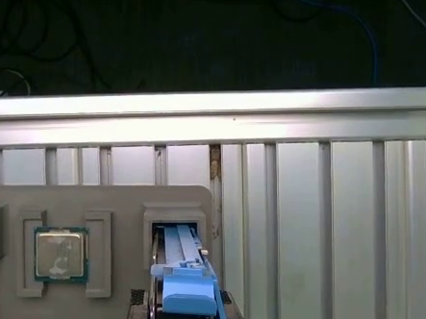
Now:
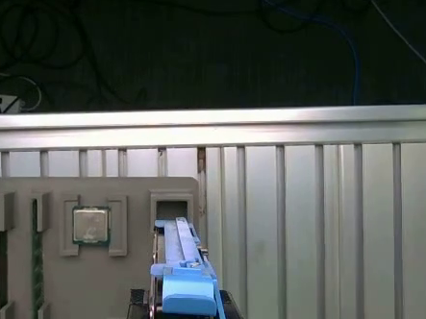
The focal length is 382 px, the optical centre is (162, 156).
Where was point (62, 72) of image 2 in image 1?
[52, 65]
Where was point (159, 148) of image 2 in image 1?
[156, 146]
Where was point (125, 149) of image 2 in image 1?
[109, 147]
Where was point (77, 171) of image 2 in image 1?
[43, 178]
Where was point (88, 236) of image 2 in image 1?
[57, 271]
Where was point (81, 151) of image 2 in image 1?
[48, 150]
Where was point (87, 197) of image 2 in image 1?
[56, 214]
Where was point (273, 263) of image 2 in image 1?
[314, 305]
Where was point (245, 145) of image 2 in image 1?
[276, 141]
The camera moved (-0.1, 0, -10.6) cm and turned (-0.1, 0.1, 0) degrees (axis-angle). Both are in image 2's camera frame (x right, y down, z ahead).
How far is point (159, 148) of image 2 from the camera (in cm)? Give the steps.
Match in image 1: (156, 146)
Lens distortion: small
Without the rotation = (156, 146) rotated by (0.1, -0.1, 0) degrees = (155, 145)
Disparity in x = 155 - 159 = -4 px, too small to triangulate
Estimated depth ≈ 38.3 cm
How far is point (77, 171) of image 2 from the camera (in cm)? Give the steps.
Match in image 1: (43, 178)
Lens distortion: small
Without the rotation = (43, 178) rotated by (0.1, -0.1, 0) degrees = (42, 177)
Disparity in x = 42 - 77 = -35 px
Pixels from centre = 42 - 162 = -120 px
Depth = (focal length × move right - pixels from centre × move ahead) / disparity = (382 × (-0.1) - (-120) × (-10.6)) / (-35) = (-38.2 - 1272) / (-35) = -1310.2 / (-35) = 37.4 cm
